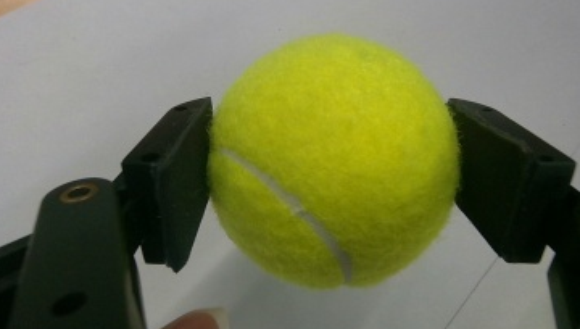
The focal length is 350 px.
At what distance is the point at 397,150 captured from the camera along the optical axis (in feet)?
0.263

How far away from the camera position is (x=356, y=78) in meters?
0.084

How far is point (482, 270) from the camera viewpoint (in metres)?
0.184

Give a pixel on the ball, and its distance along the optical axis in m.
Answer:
[334,158], 0.079 m

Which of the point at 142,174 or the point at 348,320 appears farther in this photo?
the point at 348,320

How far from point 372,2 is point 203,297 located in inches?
8.55

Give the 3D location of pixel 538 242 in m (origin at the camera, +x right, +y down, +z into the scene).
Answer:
(0.059, 0.019, 0.080)

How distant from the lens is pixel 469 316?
17.5 centimetres

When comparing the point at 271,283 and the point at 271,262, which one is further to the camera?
the point at 271,283

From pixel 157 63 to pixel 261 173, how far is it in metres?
0.159

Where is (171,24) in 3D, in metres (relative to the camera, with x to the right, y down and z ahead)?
(-0.075, -0.089, 0.222)

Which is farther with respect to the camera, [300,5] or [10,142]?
[300,5]

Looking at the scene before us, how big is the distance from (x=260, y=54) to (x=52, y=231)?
0.575 ft

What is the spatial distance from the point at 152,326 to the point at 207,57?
5.87 inches

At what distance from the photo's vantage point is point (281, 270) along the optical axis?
0.305 feet

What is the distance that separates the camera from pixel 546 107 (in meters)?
0.227

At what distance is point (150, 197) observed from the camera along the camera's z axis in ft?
0.254

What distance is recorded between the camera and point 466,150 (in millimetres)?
96
